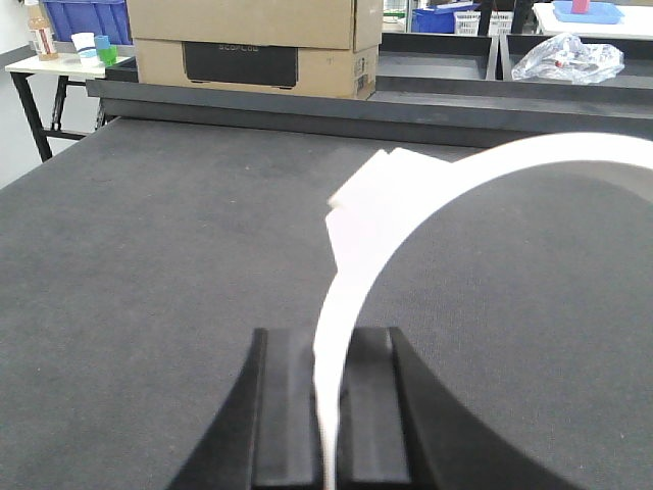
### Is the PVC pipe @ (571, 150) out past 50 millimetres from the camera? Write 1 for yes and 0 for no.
1

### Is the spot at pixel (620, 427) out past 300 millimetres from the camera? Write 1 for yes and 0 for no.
1

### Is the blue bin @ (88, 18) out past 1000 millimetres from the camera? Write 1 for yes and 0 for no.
1

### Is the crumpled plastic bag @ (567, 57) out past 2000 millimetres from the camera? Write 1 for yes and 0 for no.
0

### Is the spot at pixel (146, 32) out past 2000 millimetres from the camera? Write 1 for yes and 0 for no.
0

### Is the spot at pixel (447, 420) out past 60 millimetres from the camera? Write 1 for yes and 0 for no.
1

